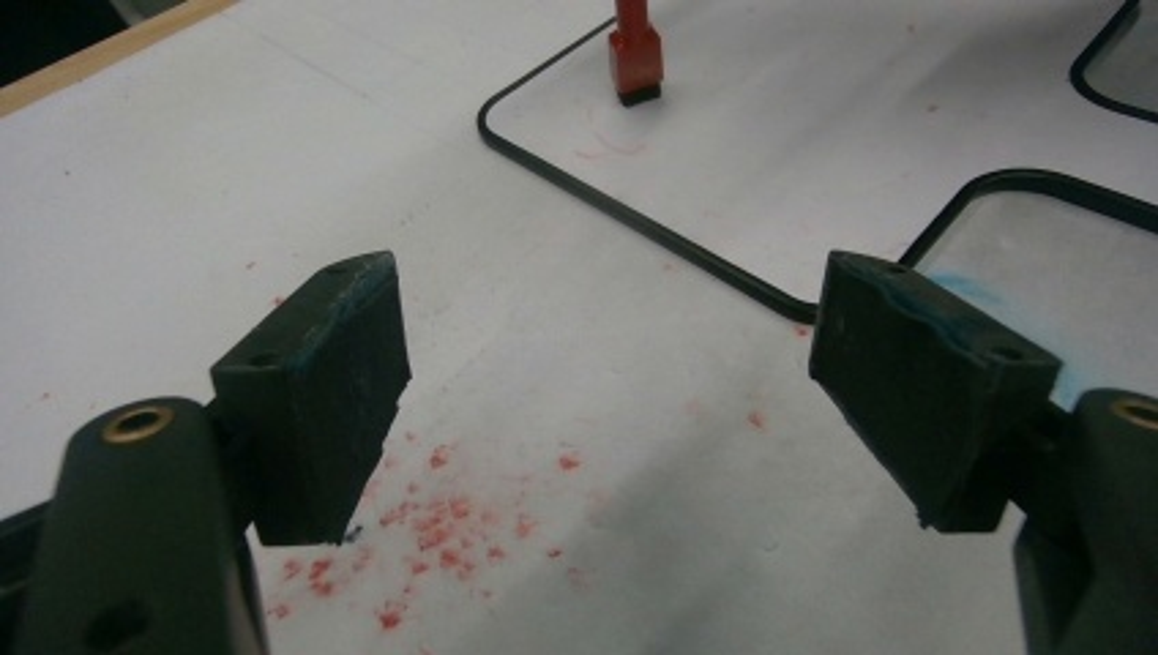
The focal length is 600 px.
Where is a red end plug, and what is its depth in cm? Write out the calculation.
Position in the image: (637, 50)
Endpoints: (613, 54), (659, 49)
Size in pixels = √((659 − 613)² + (54 − 49)²) = 46 px
Actual size ≈ 1.6 cm
Depth = focal length × actual size ÷ size in pixels = 600 × 1.6 ÷ 46 = 20.9 cm
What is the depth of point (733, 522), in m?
0.128
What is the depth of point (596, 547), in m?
0.129
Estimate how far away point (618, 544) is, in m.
0.128
